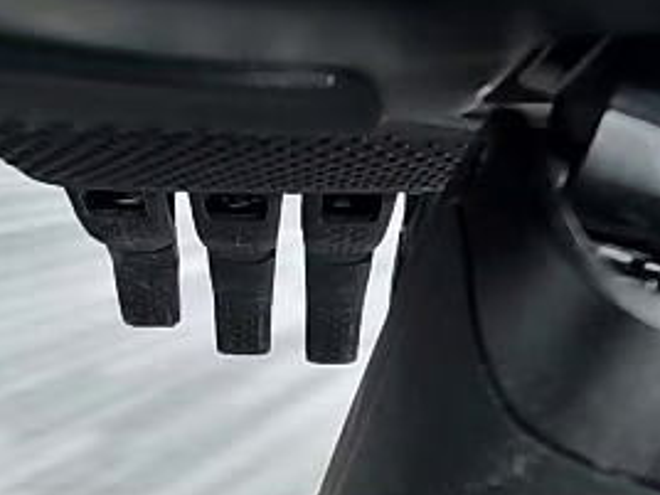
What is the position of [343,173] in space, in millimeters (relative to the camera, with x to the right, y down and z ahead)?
(2, -9, 91)

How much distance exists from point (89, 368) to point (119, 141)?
2.679 ft

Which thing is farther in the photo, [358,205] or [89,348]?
[89,348]

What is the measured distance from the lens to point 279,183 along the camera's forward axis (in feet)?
0.310

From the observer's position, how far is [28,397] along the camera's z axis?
776 millimetres

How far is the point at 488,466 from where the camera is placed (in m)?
0.062

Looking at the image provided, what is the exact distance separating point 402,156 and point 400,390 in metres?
0.029

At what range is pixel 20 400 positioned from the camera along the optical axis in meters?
0.767

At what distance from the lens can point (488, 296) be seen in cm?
6.2

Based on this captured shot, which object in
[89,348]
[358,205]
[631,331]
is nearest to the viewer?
[631,331]

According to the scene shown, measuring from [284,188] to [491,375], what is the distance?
0.044 m

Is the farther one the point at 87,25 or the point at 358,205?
the point at 358,205

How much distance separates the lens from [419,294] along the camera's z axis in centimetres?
6.8

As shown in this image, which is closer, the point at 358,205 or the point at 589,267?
the point at 589,267

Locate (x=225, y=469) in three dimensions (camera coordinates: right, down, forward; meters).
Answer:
(-0.130, 0.275, 0.901)

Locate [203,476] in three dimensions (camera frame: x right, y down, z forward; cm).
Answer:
(-15.3, 27.7, 87.6)

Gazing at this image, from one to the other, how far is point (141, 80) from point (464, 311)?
32 mm

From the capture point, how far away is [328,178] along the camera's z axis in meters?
0.093

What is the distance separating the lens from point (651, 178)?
6.1cm

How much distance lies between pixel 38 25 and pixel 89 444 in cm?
81.2

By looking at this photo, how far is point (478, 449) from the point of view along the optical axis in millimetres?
62

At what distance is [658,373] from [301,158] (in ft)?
0.152

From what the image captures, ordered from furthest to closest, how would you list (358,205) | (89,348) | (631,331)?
(89,348) → (358,205) → (631,331)
